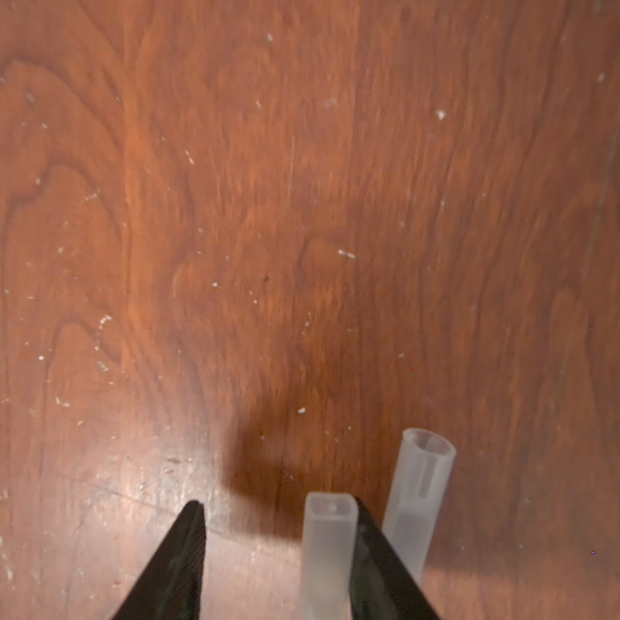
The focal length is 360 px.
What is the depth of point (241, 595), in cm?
11.0
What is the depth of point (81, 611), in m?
0.118
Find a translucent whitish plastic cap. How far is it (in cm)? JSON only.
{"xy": [428, 453], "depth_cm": 9.3}
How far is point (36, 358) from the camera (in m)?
0.113
